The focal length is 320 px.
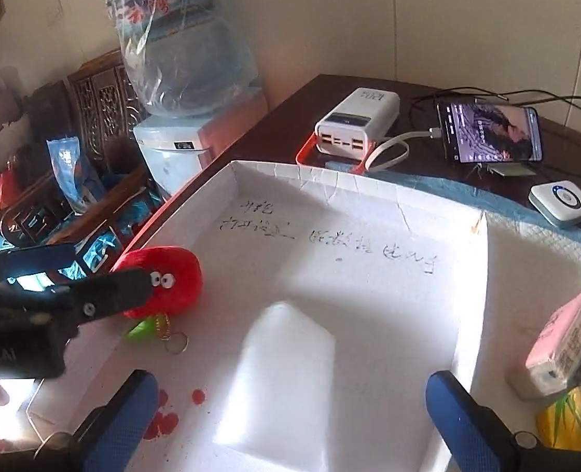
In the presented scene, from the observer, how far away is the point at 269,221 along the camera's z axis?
0.307 meters

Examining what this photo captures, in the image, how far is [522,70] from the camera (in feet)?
1.483

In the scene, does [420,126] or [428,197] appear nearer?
[428,197]

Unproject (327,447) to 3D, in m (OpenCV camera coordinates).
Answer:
(0.022, 0.122, 0.156)

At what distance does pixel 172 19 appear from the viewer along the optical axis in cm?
50.0

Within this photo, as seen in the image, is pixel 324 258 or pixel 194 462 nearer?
pixel 194 462

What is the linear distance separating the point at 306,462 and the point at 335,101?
522mm

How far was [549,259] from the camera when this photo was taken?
0.229m

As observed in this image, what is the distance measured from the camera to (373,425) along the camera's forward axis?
162mm

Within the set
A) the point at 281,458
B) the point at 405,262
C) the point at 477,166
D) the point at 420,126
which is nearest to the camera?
the point at 281,458

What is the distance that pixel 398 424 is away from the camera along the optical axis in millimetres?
160

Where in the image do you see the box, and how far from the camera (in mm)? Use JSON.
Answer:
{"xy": [472, 292], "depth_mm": 199}

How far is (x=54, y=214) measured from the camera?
1118mm

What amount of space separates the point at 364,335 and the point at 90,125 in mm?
1342

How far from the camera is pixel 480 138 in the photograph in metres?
0.314

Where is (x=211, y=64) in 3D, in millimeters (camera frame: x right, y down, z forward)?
(-165, -370, 600)

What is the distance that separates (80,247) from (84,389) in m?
0.701

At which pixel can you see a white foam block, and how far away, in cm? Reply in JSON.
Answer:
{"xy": [280, 385], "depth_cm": 18.9}

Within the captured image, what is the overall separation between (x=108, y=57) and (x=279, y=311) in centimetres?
112.6
